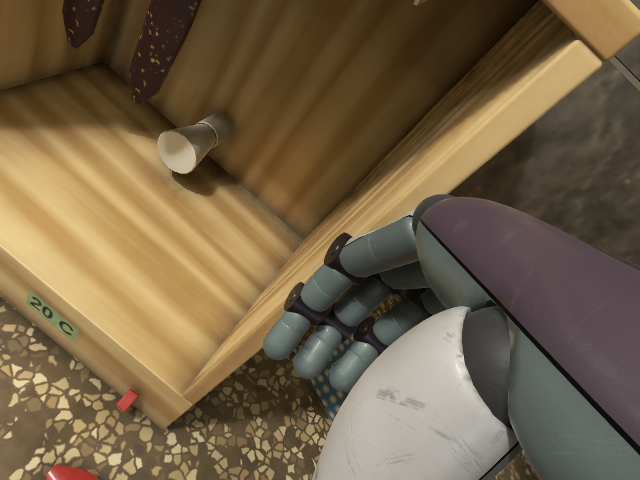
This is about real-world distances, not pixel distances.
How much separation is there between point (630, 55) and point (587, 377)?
0.618 metres

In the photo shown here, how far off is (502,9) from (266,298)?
1.150 feet

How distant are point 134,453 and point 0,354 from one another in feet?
0.535

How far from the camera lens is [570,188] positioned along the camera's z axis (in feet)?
2.080

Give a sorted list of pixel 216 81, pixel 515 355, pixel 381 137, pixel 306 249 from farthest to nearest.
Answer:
1. pixel 216 81
2. pixel 381 137
3. pixel 306 249
4. pixel 515 355

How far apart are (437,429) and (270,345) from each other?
12.4cm

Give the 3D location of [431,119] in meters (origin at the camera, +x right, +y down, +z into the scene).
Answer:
(0.100, -0.108, 0.408)

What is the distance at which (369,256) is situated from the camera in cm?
15.8

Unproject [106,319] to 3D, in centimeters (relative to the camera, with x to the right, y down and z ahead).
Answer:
(-20.4, 7.6, 43.4)

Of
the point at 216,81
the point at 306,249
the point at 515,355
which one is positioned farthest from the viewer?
the point at 216,81

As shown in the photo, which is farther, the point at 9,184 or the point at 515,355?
the point at 9,184

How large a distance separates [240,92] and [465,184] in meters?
0.356

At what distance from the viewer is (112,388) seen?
48.3 centimetres

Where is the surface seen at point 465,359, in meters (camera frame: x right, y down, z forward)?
(0.026, 0.021, 0.080)

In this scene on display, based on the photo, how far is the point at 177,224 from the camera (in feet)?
1.783

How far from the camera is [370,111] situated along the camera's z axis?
1.696 ft

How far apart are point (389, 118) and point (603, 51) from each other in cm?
35.0

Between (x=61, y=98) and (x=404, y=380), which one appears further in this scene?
(x=61, y=98)

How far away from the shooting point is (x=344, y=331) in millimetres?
204

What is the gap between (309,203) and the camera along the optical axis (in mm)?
616

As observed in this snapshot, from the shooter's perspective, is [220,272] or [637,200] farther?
[637,200]

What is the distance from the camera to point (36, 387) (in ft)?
1.459

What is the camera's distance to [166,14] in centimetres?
37.6
